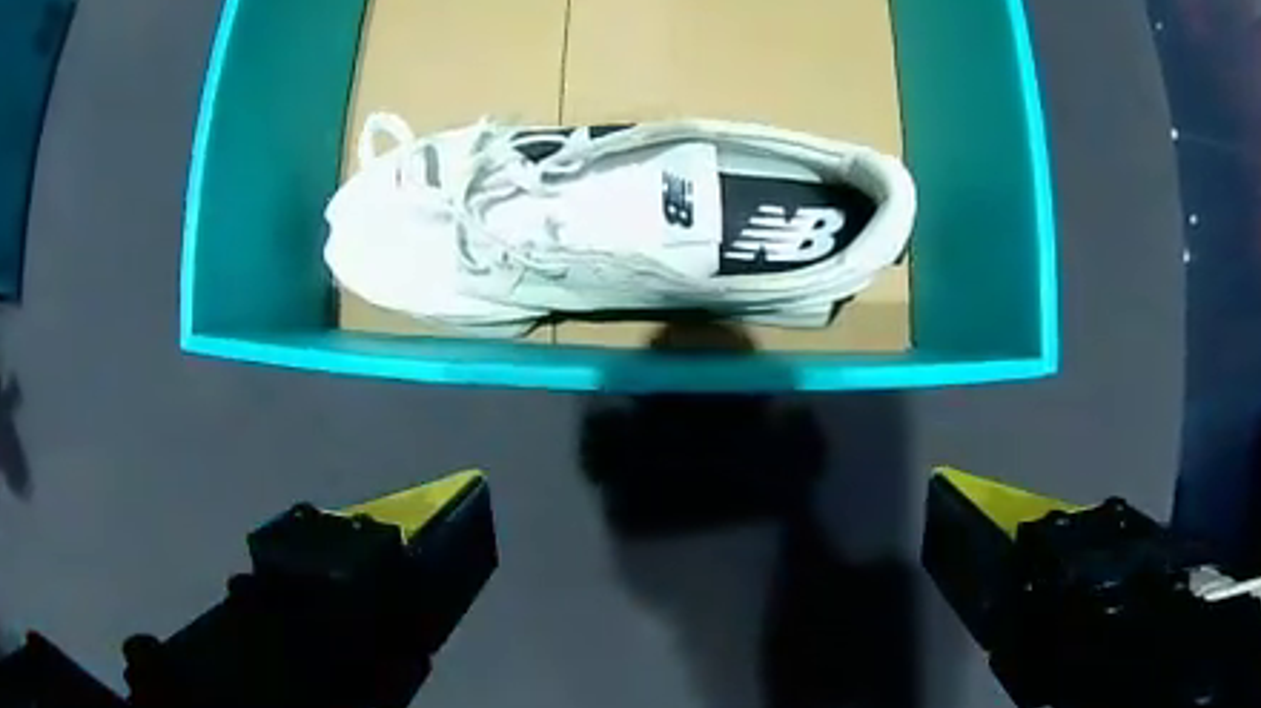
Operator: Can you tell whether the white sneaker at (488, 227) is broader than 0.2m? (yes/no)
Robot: No.
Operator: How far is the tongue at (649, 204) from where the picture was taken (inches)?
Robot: About 9.5in.
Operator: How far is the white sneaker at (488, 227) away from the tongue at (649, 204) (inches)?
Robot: About 2.9in.
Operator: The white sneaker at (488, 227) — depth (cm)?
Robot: About 25.5cm.
